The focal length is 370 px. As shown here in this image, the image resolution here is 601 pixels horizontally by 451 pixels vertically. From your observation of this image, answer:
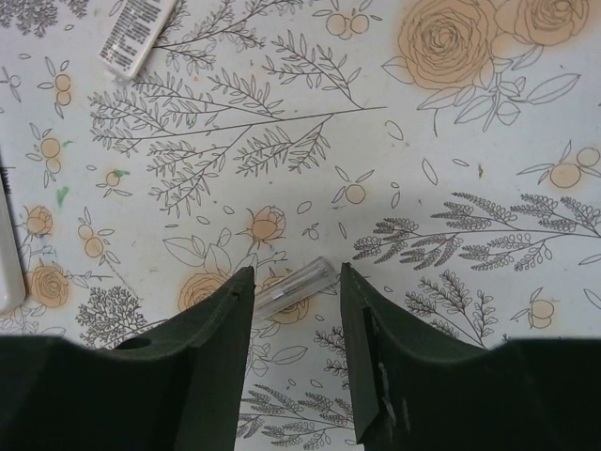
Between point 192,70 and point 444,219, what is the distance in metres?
0.14

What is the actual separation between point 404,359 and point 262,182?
0.444 ft

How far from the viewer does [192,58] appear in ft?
0.59

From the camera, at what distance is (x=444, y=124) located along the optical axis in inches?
6.38

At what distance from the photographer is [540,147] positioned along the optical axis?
0.16 m

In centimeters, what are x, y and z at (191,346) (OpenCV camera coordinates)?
(-2.2, 2.3, 7.3)

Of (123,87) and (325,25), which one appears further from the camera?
(123,87)

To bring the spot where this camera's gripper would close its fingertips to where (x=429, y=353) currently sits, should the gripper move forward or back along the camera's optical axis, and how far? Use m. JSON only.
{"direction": "back", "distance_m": 0.082}

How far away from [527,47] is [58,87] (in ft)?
0.76

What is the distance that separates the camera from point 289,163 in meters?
0.18

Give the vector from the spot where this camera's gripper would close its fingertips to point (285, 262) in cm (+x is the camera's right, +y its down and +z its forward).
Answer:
(-0.7, -0.2, 3.8)

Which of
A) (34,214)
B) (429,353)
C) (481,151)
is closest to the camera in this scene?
(429,353)

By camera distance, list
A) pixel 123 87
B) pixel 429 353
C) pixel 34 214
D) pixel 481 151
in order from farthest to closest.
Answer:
pixel 34 214 > pixel 123 87 > pixel 481 151 > pixel 429 353

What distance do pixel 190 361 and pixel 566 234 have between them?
0.544ft

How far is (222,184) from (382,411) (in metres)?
0.14

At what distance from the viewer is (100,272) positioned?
211 millimetres

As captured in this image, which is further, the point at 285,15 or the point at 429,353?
the point at 285,15

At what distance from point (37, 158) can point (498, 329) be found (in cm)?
26.1

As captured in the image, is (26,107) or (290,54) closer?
(290,54)

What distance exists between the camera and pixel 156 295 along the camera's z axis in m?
0.21

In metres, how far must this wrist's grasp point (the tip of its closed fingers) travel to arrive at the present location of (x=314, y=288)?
0.04

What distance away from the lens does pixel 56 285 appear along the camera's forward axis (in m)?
0.22

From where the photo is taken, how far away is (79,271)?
214 mm

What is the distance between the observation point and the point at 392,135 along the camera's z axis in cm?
16.7

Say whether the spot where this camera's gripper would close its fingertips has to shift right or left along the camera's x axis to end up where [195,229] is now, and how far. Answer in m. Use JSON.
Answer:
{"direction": "left", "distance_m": 0.054}

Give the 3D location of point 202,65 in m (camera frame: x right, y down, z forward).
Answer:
(-0.049, -0.081, 0.181)

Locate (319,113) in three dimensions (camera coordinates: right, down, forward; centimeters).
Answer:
(0.9, -5.4, 17.3)
